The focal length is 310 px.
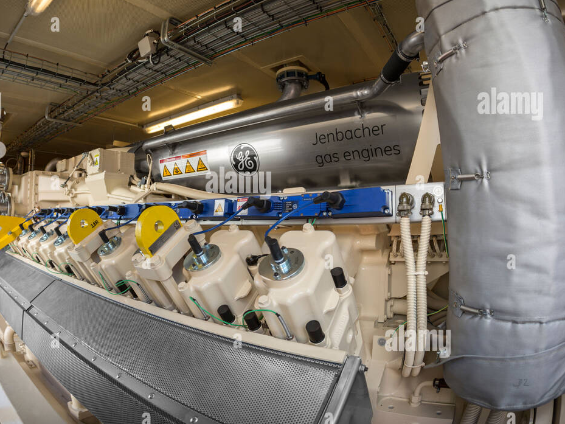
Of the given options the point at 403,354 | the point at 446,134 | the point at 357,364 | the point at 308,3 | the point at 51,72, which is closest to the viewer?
the point at 357,364

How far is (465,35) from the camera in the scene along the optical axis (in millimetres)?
1015

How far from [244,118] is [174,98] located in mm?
2335

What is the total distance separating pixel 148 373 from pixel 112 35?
9.98 ft

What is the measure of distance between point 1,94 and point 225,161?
391cm

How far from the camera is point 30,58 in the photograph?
120 inches

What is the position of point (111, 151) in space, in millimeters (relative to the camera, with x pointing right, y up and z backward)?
(-1739, 616, -2954)

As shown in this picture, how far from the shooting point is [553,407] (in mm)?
1274

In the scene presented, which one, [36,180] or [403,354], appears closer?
[403,354]

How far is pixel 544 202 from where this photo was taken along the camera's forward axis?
933 mm

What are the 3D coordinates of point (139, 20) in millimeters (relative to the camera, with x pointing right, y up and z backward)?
(-1273, 1686, -2612)

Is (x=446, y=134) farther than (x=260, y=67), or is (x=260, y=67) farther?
(x=260, y=67)

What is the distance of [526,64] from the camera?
953 millimetres

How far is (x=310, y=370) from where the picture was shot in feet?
3.02

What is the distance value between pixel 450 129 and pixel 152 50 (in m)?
2.59

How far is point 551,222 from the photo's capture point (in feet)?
3.08

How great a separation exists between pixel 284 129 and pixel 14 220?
2487 millimetres

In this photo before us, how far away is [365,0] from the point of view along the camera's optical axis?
6.66ft

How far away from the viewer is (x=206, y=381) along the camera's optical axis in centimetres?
99

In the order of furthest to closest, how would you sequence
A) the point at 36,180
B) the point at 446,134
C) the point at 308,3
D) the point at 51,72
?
the point at 36,180, the point at 51,72, the point at 308,3, the point at 446,134

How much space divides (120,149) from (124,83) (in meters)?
0.73

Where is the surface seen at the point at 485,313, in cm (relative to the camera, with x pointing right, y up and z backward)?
(58, -30, -102)
